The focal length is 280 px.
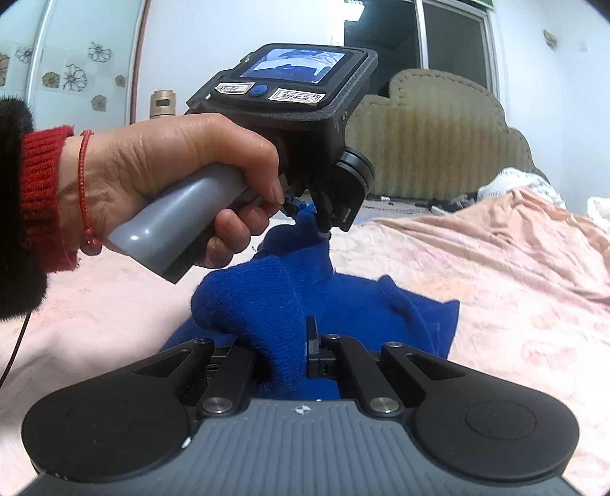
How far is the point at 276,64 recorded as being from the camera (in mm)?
151

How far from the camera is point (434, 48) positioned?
123.8 centimetres

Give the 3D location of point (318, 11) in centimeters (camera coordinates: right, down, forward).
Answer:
(9.7, -138.5, 117.2)

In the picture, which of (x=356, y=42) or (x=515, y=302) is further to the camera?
(x=356, y=42)

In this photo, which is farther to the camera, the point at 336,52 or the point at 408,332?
the point at 408,332

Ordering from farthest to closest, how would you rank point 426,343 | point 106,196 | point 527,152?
point 527,152 → point 426,343 → point 106,196

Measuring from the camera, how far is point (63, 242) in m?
0.10

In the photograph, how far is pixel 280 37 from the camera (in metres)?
1.23

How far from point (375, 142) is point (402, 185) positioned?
0.907 ft

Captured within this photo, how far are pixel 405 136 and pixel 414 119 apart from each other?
11.0 centimetres

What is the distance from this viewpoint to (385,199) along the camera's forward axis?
1420 mm

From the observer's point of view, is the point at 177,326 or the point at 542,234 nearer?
the point at 177,326

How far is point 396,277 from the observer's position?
397 millimetres

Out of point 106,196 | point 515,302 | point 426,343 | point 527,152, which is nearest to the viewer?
point 106,196

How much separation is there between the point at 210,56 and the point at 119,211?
162.1cm

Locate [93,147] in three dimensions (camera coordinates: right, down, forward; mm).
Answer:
(-94, -49, 96)

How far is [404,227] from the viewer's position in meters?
0.63

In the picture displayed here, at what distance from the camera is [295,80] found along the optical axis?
0.460 feet

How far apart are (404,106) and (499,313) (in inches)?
53.81

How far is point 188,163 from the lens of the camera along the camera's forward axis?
0.12 m

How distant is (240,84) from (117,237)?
4.45 inches

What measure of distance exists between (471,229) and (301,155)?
544 mm

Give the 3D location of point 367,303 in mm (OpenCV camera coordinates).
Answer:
(74, 54, 309)
